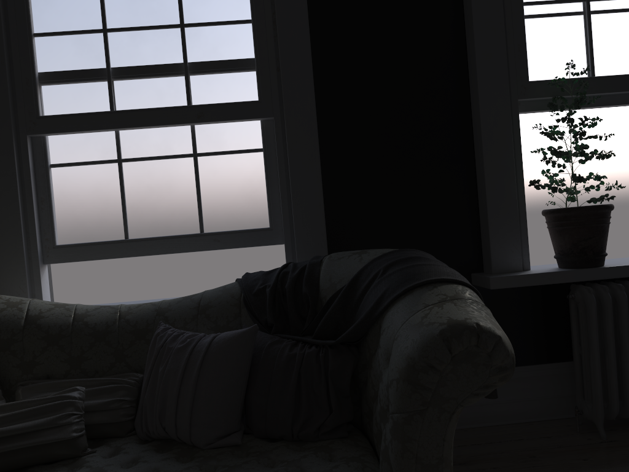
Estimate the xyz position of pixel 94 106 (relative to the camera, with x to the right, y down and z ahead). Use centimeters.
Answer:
(-123, -78, 304)

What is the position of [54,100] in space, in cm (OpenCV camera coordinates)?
(-144, -81, 303)

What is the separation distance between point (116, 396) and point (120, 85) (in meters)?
1.73

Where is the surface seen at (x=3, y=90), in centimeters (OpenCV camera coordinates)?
(-169, -85, 296)

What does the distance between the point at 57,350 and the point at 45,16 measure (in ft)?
6.11

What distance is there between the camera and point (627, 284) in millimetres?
2997

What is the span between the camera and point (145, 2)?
10.00ft

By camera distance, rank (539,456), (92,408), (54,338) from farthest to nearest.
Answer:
1. (539,456)
2. (54,338)
3. (92,408)

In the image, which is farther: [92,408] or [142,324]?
[142,324]

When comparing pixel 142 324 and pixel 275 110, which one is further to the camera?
pixel 275 110

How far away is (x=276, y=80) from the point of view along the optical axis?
121 inches

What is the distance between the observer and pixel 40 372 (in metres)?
2.43

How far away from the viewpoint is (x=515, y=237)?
10.3 ft

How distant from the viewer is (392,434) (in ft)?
5.30

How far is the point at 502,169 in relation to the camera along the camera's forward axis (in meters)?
3.11

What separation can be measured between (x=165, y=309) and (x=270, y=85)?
137 centimetres

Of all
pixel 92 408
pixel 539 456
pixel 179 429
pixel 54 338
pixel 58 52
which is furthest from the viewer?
pixel 58 52

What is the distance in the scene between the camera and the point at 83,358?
245 centimetres

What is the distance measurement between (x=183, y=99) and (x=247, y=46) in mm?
471

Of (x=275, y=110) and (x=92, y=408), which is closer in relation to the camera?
(x=92, y=408)

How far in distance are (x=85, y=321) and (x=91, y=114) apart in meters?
1.19

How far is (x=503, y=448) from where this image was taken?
115 inches

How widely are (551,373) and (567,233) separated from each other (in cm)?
88
